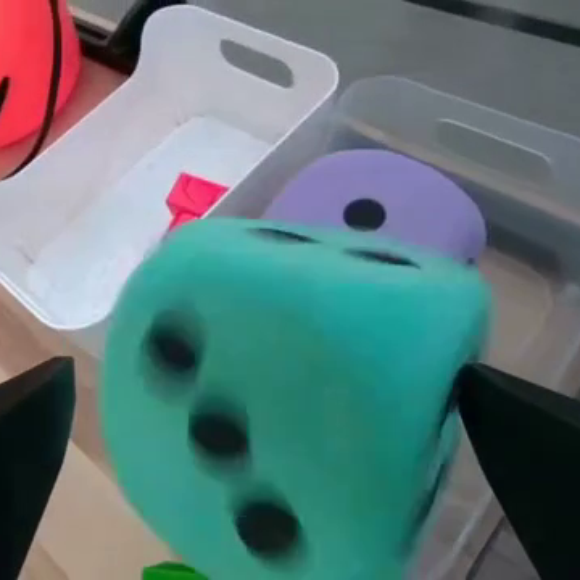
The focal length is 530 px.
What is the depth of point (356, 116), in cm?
26.9
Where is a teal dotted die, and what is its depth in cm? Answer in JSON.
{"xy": [297, 332], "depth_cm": 9.4}
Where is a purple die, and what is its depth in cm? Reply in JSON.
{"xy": [366, 190], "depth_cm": 21.8}
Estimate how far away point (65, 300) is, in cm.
32.3
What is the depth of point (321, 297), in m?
0.09
